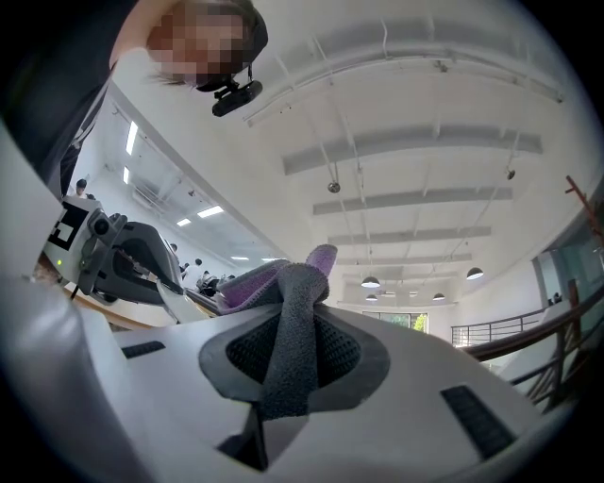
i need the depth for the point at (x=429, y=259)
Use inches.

170.0 in

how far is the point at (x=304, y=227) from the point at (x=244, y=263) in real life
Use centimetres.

508.5 cm

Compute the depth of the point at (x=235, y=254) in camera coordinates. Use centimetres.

757.7 cm

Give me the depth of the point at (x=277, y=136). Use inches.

89.8 in

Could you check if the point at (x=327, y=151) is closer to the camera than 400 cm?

Yes

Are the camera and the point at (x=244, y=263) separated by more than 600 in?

No

